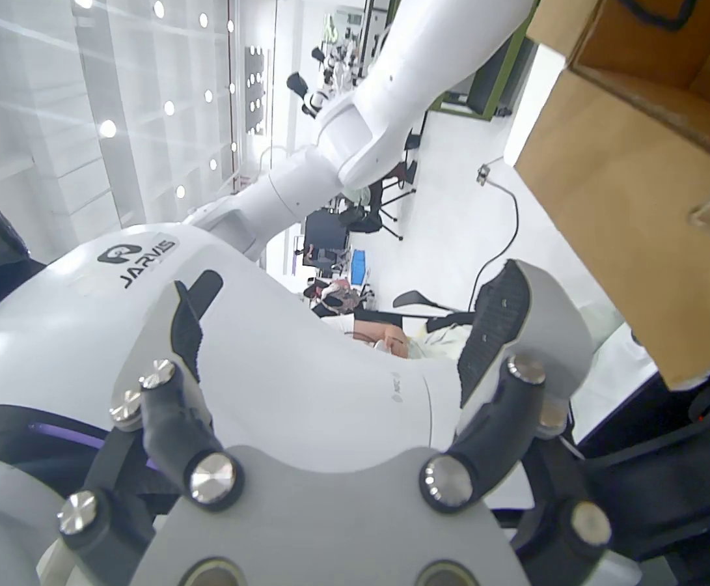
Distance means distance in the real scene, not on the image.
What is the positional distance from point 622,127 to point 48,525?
0.542 m

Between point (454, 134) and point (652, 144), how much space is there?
2.577 m

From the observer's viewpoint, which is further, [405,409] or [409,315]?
[409,315]

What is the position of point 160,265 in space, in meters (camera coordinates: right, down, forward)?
(-0.180, -0.024, 0.272)

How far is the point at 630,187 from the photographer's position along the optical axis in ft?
0.763

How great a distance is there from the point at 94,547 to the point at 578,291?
1.446 m

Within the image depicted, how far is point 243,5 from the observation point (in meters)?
5.019

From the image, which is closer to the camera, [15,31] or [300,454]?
[300,454]

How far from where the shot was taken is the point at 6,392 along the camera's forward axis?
0.623 feet

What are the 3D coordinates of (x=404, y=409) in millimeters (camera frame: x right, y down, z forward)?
(48, 120, 329)

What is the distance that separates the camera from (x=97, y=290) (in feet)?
0.766

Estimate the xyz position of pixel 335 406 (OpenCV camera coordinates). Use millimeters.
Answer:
(-22, 110, 310)

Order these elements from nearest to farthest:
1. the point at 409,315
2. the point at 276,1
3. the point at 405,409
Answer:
the point at 405,409
the point at 409,315
the point at 276,1

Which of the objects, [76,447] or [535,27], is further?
[535,27]

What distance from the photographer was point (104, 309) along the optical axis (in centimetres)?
22.7

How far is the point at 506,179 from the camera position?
168.4 cm

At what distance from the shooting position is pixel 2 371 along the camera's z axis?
0.194m

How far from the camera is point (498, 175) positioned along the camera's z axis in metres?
1.762

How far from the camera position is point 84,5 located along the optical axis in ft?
9.576

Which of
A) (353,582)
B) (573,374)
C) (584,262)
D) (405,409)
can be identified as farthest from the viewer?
(405,409)

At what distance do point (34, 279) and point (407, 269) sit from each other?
3248mm

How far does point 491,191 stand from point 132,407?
2.055 metres

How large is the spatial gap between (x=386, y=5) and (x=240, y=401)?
204.7 cm
